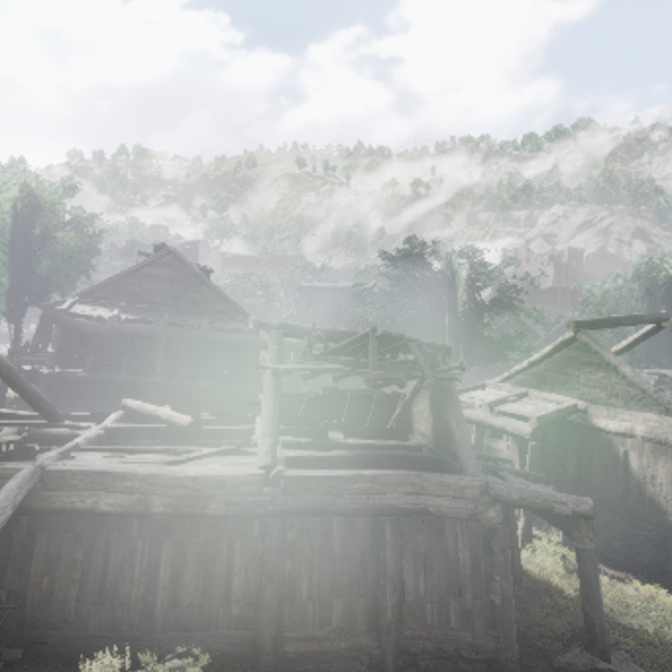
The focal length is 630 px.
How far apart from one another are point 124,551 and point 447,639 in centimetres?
670

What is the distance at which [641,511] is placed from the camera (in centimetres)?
2059

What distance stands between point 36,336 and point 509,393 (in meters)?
25.3

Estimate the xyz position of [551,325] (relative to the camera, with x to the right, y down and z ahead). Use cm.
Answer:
(1931, -124, 5644)

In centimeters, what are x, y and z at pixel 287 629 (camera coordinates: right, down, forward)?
(-92, 564, 1343)

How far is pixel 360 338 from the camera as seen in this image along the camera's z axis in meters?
16.7

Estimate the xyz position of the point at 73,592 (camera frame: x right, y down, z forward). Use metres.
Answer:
(-4.99, 4.77, 13.02)

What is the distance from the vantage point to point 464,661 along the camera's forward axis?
45.5 ft

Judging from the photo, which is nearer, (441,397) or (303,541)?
(303,541)

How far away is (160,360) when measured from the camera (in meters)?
29.5

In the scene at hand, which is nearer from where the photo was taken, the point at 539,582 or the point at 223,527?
the point at 223,527

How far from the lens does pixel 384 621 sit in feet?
44.7

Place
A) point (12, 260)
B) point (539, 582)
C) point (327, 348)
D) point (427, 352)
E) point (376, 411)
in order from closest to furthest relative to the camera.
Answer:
point (427, 352) → point (327, 348) → point (539, 582) → point (376, 411) → point (12, 260)

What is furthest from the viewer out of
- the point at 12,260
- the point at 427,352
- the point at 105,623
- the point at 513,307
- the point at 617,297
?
the point at 617,297

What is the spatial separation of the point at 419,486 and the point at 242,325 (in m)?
19.7

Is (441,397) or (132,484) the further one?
(441,397)

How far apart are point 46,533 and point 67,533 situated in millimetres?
396

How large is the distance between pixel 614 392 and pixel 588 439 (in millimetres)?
1965

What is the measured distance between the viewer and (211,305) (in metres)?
32.6

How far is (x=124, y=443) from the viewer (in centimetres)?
1946

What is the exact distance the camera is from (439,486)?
45.7ft

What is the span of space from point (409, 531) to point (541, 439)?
1197cm

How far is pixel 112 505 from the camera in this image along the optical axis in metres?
13.1
